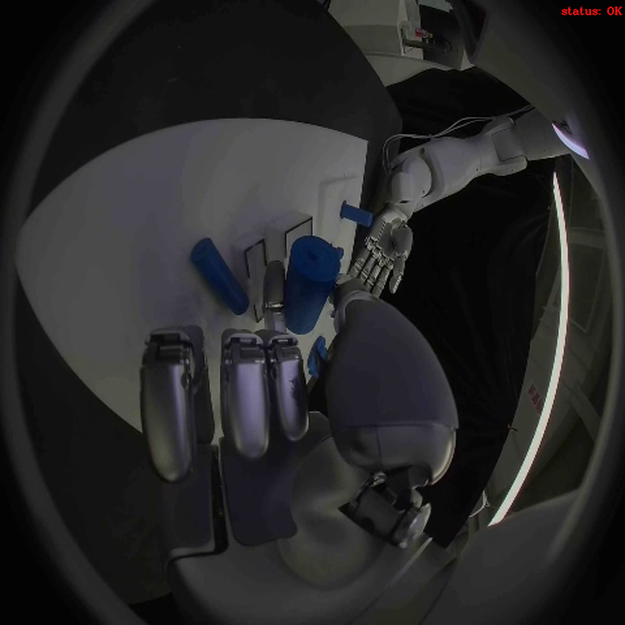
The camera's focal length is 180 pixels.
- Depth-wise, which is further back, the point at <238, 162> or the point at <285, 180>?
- The point at <285, 180>.
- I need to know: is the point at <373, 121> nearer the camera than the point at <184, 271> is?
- Nope.
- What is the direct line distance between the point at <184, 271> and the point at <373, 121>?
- 15.0 inches.
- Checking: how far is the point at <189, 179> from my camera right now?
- 2.8 inches.
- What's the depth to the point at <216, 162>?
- 3.2 inches.
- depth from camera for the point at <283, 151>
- 4.7 inches.
